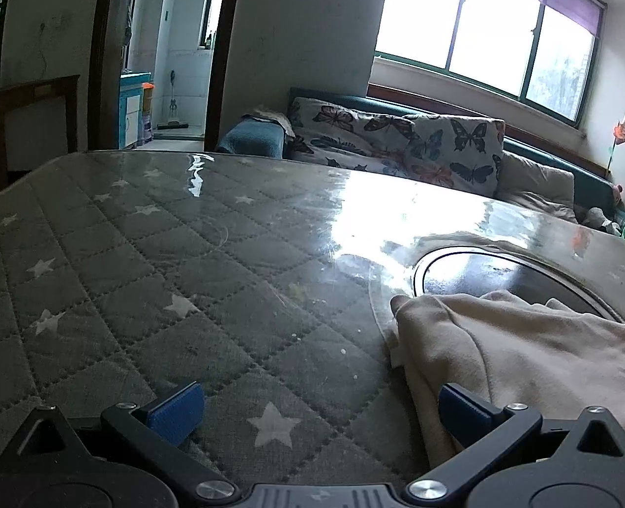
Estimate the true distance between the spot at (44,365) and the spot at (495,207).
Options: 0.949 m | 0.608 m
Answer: 0.608 m
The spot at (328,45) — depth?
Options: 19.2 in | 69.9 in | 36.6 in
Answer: 69.9 in
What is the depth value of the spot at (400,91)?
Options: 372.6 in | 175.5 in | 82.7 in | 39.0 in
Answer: 82.7 in
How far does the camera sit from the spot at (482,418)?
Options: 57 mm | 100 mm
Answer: 100 mm
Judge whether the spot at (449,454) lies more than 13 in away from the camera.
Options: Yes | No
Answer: No
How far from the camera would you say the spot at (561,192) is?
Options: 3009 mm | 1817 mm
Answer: 1817 mm
